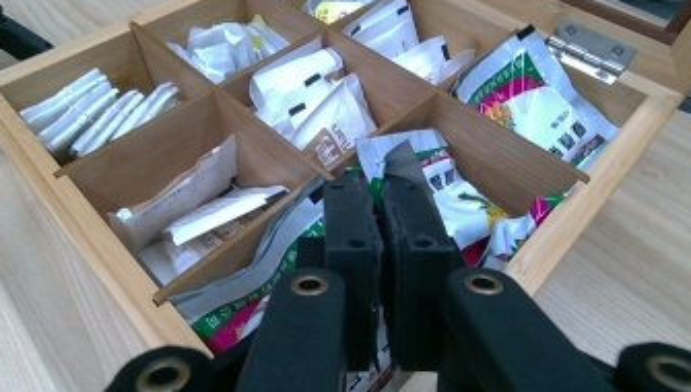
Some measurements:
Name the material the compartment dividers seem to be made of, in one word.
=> Wood
Using depth, how far is the wooden tea box seen at (x=83, y=211) from the surface at (x=485, y=131)? (Unit: cm)
=> 15.8 cm.
Quick one: depth of the surface at (x=524, y=232)? (Unit: cm)
=> 16.4 cm.
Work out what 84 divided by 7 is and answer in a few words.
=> It is twelve
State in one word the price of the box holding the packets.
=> Unknown
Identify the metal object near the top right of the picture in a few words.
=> A silver metal hinge
